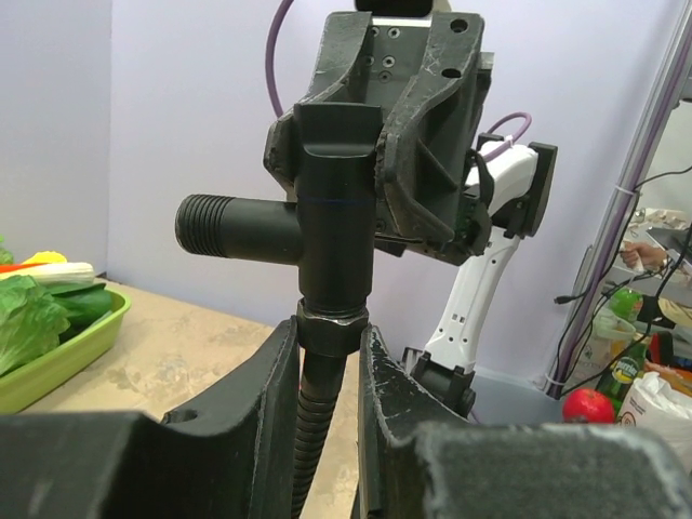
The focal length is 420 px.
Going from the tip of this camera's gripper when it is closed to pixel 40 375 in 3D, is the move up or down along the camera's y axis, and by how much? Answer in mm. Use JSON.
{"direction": "down", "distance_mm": 120}

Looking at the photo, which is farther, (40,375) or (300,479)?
(40,375)

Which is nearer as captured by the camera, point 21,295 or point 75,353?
point 21,295

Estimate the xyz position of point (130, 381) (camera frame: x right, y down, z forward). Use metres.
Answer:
(-0.340, 0.180, 0.638)

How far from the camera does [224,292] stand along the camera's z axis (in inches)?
37.86

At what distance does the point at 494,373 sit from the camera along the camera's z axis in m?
0.871

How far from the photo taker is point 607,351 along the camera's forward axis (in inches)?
32.75

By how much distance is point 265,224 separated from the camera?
125 millimetres

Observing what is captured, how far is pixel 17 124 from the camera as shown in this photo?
2.340 ft

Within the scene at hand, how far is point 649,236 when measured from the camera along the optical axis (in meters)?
0.601

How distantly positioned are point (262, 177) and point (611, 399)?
77.7cm

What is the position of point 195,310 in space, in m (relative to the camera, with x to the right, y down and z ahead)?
(-0.335, 0.102, 0.894)

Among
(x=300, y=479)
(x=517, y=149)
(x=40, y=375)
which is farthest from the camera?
(x=40, y=375)

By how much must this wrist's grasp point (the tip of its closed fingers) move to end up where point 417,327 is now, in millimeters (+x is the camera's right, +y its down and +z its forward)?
(146, 111, 746)

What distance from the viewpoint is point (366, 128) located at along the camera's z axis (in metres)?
0.113

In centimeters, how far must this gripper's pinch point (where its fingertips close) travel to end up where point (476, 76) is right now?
12.9

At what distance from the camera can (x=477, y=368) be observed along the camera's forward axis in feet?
2.883

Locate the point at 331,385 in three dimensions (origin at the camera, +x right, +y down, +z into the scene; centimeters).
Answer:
(-0.7, 4.2, 14.3)

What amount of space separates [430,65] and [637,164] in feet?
2.326

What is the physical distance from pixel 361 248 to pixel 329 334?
0.098 feet

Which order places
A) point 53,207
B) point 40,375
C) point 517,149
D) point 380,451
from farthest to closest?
point 53,207 > point 40,375 > point 517,149 > point 380,451

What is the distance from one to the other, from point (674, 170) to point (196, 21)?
93.3cm

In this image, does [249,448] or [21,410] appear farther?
[21,410]

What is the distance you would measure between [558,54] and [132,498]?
85.1 centimetres

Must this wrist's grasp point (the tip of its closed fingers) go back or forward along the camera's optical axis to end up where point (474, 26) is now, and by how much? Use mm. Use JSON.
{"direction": "forward", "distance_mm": 29}

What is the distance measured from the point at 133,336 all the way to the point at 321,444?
716 mm

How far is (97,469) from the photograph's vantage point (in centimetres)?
3.3
